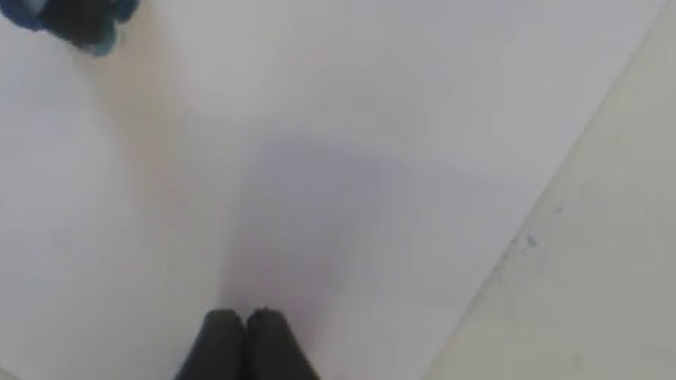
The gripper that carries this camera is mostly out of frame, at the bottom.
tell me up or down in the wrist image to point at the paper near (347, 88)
Up
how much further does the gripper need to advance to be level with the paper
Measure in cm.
3.2cm
